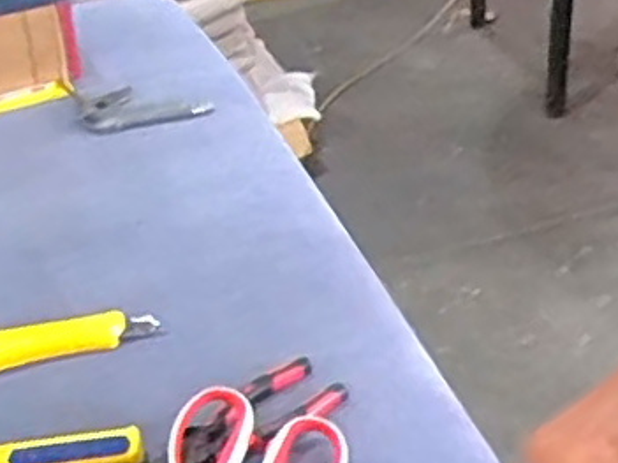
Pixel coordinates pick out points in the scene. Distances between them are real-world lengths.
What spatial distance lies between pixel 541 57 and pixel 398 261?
966mm

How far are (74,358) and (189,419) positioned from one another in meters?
0.129

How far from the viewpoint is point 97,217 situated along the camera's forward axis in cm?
91.2

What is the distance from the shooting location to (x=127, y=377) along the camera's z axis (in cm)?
71.8

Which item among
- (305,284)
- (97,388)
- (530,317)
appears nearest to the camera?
(97,388)

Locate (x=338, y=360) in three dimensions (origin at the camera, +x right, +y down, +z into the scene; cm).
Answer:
(2.1, 9.2, 72.5)

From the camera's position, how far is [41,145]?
3.401 ft

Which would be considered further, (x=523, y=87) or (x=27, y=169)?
(x=523, y=87)

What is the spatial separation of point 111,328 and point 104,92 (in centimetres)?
41.2

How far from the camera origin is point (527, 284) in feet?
6.601

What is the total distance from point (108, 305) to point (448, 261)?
1.416 metres

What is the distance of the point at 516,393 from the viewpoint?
5.551 ft

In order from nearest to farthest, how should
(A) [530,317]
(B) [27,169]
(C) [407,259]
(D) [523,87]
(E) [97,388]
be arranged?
(E) [97,388], (B) [27,169], (A) [530,317], (C) [407,259], (D) [523,87]

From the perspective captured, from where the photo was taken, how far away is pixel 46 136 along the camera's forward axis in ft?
3.432

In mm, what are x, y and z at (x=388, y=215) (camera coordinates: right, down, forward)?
(179, -36, 2289)

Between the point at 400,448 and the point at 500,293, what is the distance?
137.4 cm

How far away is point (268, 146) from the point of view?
1.017 meters

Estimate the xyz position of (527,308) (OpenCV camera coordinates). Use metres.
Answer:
(0.410, 0.145, 1.925)

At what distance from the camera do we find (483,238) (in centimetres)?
222.4

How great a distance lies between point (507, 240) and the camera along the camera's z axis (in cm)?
221.0

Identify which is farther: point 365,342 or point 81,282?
point 81,282

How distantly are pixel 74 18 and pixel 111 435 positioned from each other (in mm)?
669

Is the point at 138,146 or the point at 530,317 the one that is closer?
the point at 138,146
